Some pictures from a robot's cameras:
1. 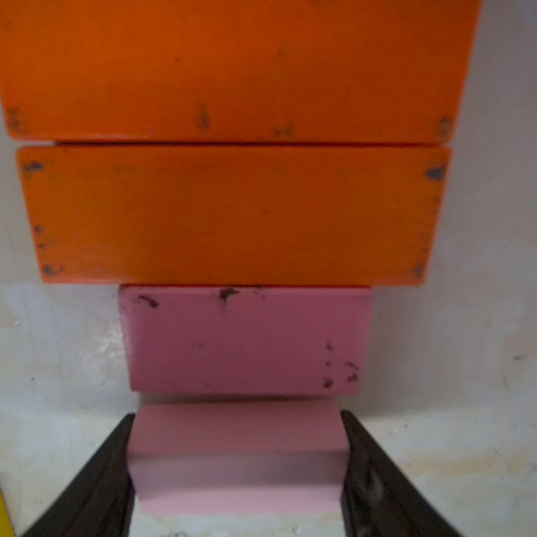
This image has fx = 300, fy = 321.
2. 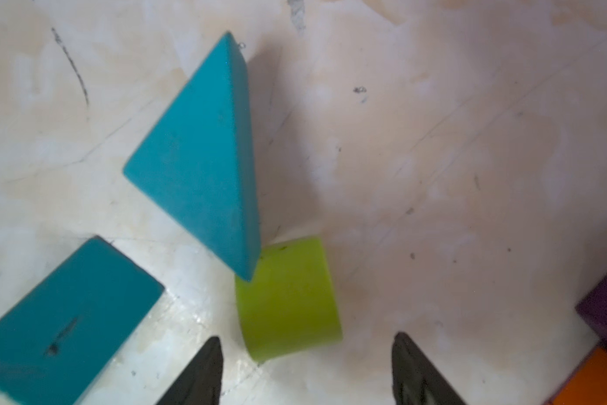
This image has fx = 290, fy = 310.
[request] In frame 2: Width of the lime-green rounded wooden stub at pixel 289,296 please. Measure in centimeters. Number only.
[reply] 3.0
